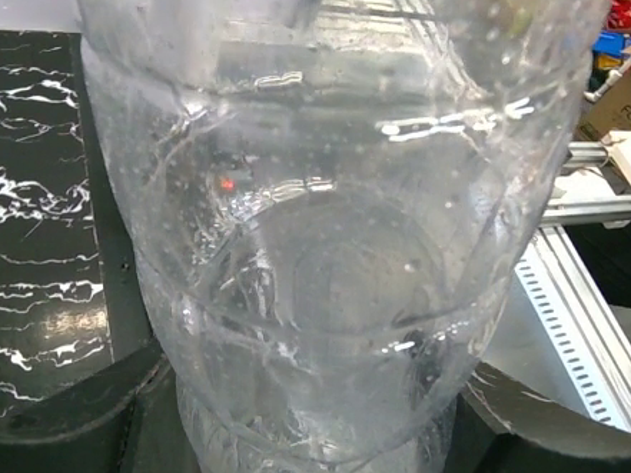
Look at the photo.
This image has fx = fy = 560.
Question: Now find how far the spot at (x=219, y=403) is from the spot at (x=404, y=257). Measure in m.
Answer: approx. 0.039 meters

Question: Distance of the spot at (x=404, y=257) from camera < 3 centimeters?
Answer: no

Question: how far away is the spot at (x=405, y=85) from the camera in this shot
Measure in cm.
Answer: approx. 7.0 centimeters

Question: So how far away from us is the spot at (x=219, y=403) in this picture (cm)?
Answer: approx. 9.0 centimeters

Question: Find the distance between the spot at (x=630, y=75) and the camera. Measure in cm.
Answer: approx. 223.4 centimeters

